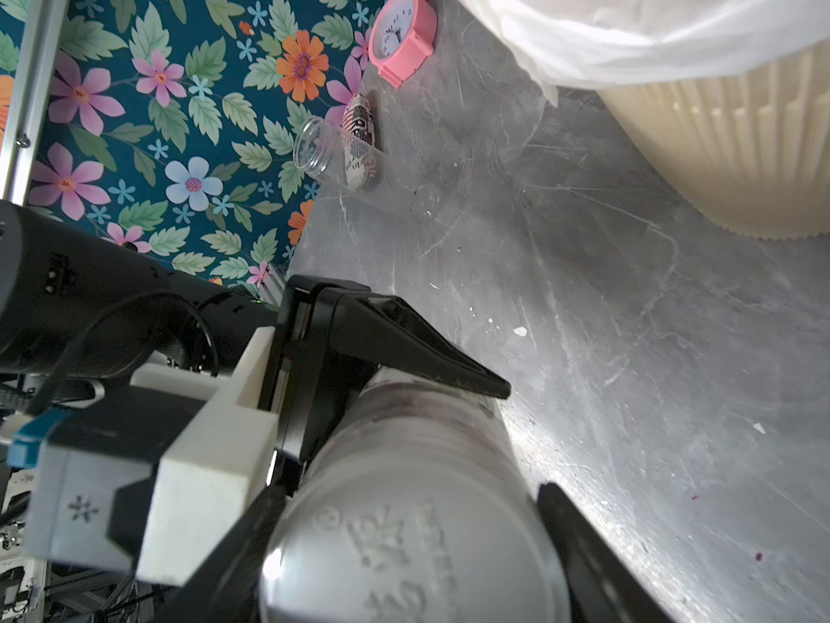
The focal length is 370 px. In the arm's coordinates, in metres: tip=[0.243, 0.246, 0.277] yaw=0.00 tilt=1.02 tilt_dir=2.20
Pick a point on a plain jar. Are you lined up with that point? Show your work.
Plain jar: pixel (329, 154)
Spot straight below the gripper: (647, 449)
Offset right in the picture: about -0.193 m
Offset up in the picture: about 0.252 m
Picture right, in the arm's axes = (cos(yaw), sin(yaw)) = (cos(0.00), sin(0.00)) = (1.000, 0.000)
Picture up, in the arm's axes = (-sin(yaw), cos(yaw)) = (0.000, 1.000)
Move = offset right * picture right + offset up * picture up = -0.193 * (1.000, 0.000) + 0.252 * (0.000, 1.000) = (-0.193, 0.252) m
Goal = tip + move = (0.243, 0.246) + (-0.193, 0.252) = (0.050, 0.498) m
Distance to move = sqrt((-0.193)^2 + 0.252^2) = 0.317 m
Lined up (within 0.02 m)? 0.317 >= 0.02, so no
